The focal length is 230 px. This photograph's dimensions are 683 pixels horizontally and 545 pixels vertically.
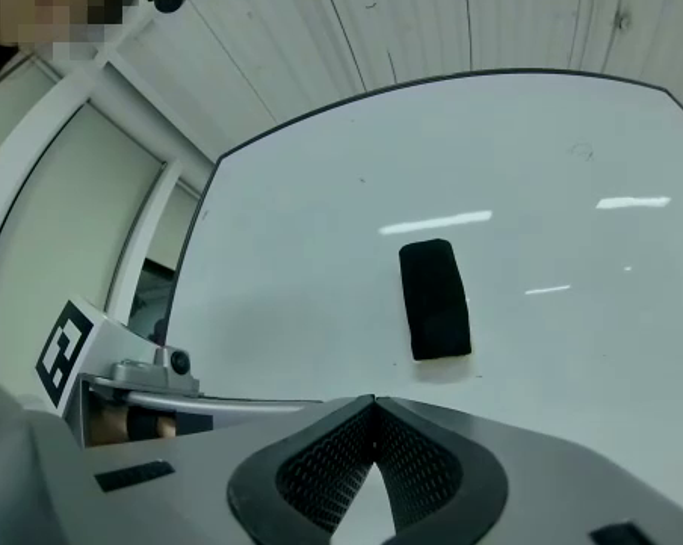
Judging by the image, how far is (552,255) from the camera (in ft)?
0.57

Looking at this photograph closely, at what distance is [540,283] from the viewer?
0.17 meters

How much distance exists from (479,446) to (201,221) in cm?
58.0

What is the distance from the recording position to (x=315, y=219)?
0.32 meters

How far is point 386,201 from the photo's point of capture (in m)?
0.28

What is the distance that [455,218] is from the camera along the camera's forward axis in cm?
23.4

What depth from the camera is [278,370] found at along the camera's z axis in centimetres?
26.7

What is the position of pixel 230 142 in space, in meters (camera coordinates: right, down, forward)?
(-0.926, -1.050, 1.674)

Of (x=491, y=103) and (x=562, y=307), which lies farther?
(x=491, y=103)

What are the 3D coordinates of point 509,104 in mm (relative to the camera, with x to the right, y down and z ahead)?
(256, -272, 255)

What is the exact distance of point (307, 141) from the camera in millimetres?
407

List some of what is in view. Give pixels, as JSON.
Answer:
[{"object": "eraser", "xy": [434, 299]}]

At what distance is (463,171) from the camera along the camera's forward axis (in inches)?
9.85

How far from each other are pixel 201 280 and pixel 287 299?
0.723ft

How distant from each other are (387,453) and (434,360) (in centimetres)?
12.9

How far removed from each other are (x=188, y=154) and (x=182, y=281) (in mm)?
1829

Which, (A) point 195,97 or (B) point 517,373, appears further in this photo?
(A) point 195,97

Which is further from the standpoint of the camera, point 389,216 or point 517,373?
point 389,216
